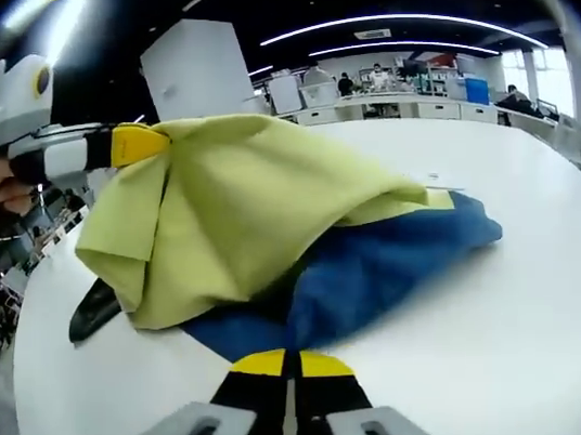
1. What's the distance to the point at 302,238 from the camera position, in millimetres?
Roughly 118 millimetres.
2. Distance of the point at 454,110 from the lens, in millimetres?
It's 1456 millimetres away.
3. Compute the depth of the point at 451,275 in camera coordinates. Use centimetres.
Approximately 13 centimetres.
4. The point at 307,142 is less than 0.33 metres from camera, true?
Yes.
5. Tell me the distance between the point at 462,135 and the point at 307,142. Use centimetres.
Best guess: 55 centimetres.
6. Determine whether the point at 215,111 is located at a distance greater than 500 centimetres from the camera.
No.
